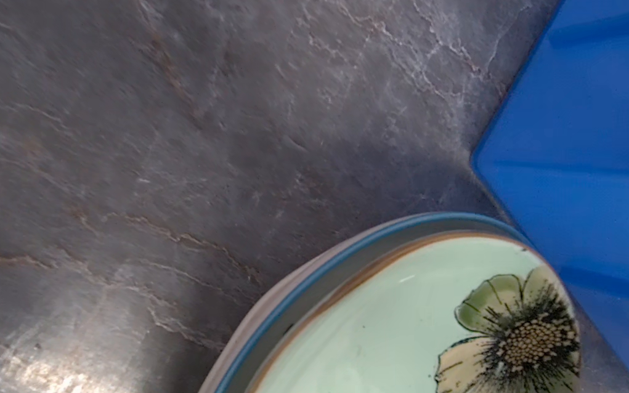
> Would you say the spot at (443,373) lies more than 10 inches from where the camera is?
No
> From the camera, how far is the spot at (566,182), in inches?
7.5 inches
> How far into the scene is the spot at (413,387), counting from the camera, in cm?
18.1 centimeters
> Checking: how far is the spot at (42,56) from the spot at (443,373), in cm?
19.1 centimeters
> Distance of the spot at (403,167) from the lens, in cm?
20.3 centimeters
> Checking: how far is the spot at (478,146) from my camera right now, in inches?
8.9 inches
